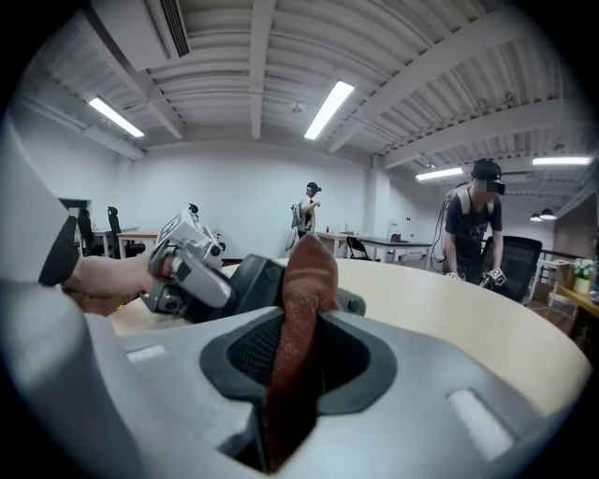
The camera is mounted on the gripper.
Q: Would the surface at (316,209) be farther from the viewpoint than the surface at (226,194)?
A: Yes.
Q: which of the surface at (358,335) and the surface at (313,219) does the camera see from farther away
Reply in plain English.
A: The surface at (313,219) lies farther out.
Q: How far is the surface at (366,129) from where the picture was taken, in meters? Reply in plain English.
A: Approximately 2.4m.
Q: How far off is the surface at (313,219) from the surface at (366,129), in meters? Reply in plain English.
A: It comes to 2.3m.
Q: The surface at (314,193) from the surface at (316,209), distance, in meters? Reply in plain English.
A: approx 0.9m
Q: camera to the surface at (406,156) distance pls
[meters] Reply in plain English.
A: Depth: 2.6m.
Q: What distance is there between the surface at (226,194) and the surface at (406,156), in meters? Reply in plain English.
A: Straight line: 4.3m.
